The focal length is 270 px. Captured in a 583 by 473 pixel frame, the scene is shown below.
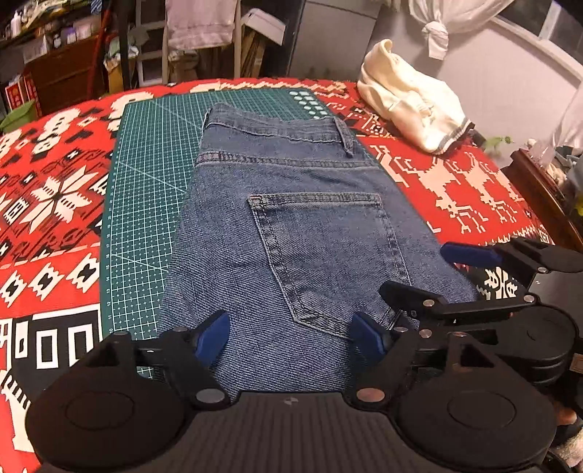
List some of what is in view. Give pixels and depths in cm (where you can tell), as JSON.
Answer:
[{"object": "back pocket", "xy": [321, 255], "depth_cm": 19.3}, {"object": "green cutting mat", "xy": [146, 182], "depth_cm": 22.7}, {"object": "jeans", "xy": [292, 226], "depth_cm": 19.6}, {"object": "red patterned cloth", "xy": [47, 189]}]

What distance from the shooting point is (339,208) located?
216 millimetres

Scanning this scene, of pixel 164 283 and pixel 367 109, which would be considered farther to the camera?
pixel 367 109

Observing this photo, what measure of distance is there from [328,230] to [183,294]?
11.3 centimetres

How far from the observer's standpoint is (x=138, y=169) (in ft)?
0.772

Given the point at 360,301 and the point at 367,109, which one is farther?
the point at 367,109

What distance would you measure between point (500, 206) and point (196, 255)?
43.7 cm

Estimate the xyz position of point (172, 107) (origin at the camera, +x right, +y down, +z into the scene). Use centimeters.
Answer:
(-16.8, -20.7, 31.5)

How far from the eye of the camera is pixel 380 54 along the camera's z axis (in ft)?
1.172

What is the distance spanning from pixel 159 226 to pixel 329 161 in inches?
6.50

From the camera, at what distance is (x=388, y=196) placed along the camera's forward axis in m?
0.243

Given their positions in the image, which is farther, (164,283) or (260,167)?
(260,167)

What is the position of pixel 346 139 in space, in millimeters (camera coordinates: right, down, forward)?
(59, -123, 269)

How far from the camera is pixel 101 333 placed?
14.8 cm

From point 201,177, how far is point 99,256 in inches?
4.15

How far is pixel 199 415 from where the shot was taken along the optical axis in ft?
0.178

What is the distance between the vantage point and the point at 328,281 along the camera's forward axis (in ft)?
0.605

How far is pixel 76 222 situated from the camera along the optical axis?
0.621 feet
